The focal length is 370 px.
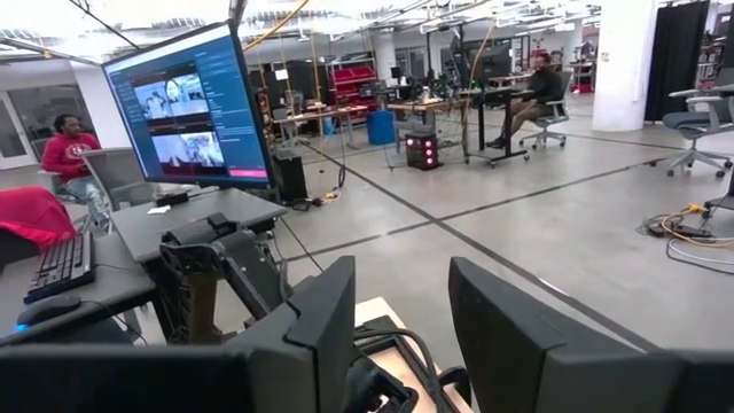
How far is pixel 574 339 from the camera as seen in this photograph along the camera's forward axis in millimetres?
61

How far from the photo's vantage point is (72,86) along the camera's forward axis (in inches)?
183.25

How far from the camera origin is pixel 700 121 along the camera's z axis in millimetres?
3997

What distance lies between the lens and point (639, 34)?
529.3 centimetres

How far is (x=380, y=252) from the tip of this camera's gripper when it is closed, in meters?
2.998

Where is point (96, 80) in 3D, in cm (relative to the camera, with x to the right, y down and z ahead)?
(-343.0, -161.4, 466.5)

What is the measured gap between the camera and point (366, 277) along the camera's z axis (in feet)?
8.946

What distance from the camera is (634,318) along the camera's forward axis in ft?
6.622

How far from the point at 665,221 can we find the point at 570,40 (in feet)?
14.447

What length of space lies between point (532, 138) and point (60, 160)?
234.90 inches

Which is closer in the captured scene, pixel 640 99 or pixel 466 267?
pixel 466 267

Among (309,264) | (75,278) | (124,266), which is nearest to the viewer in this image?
(75,278)

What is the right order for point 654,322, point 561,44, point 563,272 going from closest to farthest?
1. point 654,322
2. point 563,272
3. point 561,44

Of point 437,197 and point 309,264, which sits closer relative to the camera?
point 309,264

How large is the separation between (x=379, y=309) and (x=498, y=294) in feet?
2.692

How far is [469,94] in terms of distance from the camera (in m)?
5.008

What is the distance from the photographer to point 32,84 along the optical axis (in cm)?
451.0

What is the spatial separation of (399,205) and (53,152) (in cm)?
354.5

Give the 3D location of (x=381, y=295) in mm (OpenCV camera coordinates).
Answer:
(95, 586, 2494)

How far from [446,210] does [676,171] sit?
8.659 feet

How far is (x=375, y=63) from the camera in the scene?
6023 millimetres

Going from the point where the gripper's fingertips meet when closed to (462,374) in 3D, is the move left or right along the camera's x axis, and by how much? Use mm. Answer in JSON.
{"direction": "right", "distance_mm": 153}

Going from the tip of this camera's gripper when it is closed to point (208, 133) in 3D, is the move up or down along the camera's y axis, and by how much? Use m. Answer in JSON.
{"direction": "up", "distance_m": 0.234}

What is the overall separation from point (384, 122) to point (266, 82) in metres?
2.050

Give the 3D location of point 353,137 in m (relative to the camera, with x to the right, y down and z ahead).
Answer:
(-0.245, -1.302, 6.820)

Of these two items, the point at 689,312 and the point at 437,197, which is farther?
the point at 437,197

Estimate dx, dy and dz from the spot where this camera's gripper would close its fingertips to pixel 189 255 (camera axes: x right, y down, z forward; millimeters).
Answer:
(-211, 35, 309)
